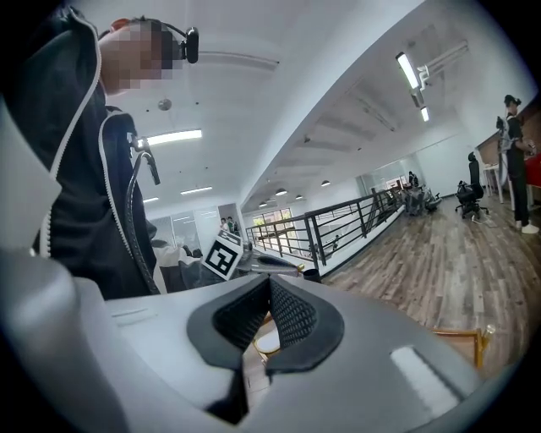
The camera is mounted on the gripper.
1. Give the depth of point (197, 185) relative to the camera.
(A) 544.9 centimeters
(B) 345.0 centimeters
(A) 544.9 centimeters
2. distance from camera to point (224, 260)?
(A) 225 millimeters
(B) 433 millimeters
(A) 225 millimeters
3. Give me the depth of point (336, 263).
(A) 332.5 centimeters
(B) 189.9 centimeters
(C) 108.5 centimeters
(B) 189.9 centimeters
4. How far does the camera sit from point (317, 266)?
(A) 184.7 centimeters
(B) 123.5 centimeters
(A) 184.7 centimeters
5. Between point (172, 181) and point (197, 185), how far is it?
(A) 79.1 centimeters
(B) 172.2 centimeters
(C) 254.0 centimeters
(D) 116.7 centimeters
(D) 116.7 centimeters
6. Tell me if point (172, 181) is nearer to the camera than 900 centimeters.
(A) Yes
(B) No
(A) Yes
